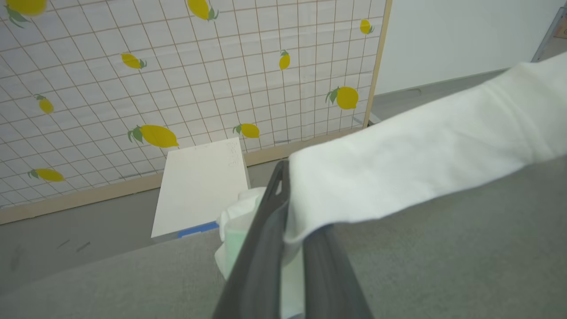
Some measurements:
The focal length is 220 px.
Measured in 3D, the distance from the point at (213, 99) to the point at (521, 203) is 0.621 metres.
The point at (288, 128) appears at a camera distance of 0.736 metres.
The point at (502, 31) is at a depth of 0.945 metres.
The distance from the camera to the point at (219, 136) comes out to 0.685 metres.
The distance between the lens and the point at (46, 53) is 0.432 metres.
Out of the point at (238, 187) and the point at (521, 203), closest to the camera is the point at (521, 203).
